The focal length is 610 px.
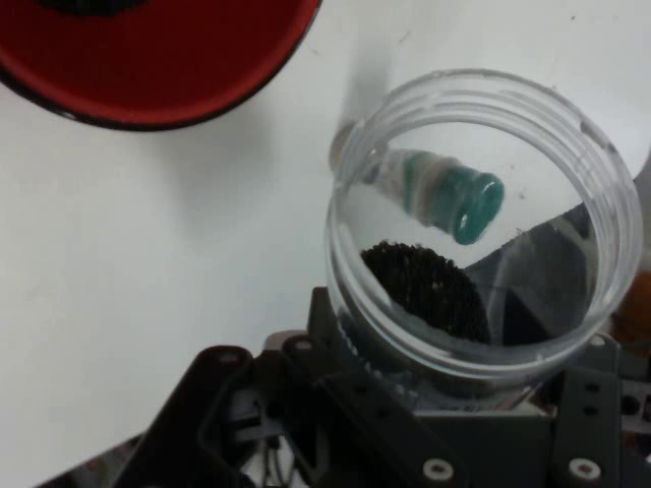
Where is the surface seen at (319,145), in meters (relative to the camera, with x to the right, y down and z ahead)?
(-0.004, -0.060, 0.375)

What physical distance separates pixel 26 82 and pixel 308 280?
251mm

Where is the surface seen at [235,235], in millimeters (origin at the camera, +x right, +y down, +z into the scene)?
(-53, -5, 359)

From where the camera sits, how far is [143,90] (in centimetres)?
23.4

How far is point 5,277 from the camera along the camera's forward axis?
0.915 feet

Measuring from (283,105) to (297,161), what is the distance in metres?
0.038

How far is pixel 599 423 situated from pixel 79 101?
181 mm

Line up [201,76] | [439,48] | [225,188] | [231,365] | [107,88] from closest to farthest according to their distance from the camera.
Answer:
[231,365], [107,88], [201,76], [225,188], [439,48]

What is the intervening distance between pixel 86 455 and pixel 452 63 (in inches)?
13.38

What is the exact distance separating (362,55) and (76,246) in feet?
0.642

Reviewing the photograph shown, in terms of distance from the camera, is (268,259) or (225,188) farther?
(268,259)

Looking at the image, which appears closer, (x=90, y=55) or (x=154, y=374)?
(x=90, y=55)

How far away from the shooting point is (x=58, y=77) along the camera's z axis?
205 mm

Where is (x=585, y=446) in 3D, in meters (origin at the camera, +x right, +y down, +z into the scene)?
(0.042, 0.033, 0.101)

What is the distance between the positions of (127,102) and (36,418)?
7.35 inches

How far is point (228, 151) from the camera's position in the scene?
33.3 centimetres

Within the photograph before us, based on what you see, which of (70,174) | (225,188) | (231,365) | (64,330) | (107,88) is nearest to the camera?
(231,365)

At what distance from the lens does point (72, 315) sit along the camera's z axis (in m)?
0.309

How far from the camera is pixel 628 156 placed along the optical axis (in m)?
0.697

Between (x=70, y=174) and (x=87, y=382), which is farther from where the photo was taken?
(x=87, y=382)

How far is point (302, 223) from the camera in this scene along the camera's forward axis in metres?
0.392

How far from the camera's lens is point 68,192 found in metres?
0.283

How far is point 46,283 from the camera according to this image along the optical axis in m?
0.293
